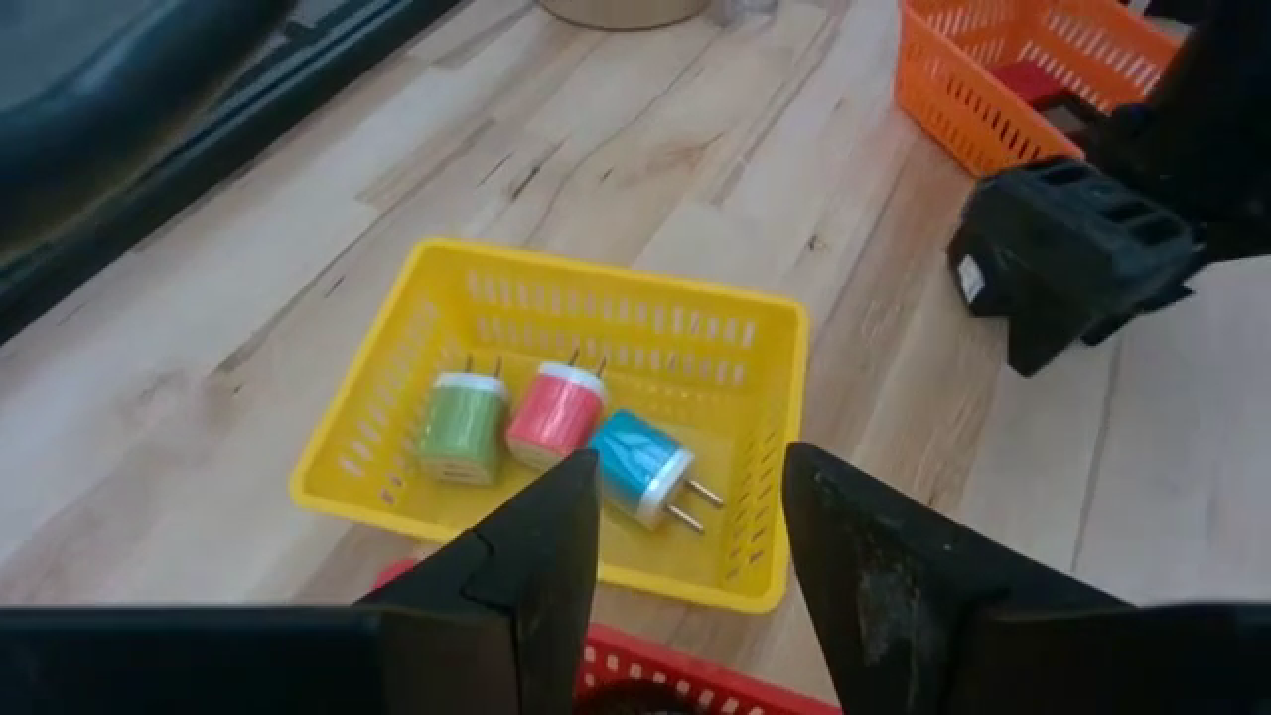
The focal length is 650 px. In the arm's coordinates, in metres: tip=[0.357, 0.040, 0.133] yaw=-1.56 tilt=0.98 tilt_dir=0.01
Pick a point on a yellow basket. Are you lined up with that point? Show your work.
Yellow basket: at (388, 429)
Where the gripper would land if lowered straight down: (675, 612)
Offset right in the image: about -0.101 m
Offset up in the image: about 0.069 m
Image right, in the arm's axes = (cos(yaw), sin(yaw)) = (cos(-1.56), sin(-1.56)) = (0.011, -1.000)
Image up, in the arm's axes = (-sin(yaw), cos(yaw)) = (1.000, 0.011)
Move = offset right * image right + offset up * image up = -0.101 * (0.011, -1.000) + 0.069 * (1.000, 0.011) = (0.068, 0.102) m
Target = tip + move = (0.357, 0.040) + (0.068, 0.102) = (0.425, 0.142) m
Distance to move = sqrt(0.068^2 + 0.102^2) = 0.123 m
Lined up (within 0.02 m)? 0.123 >= 0.02, so no
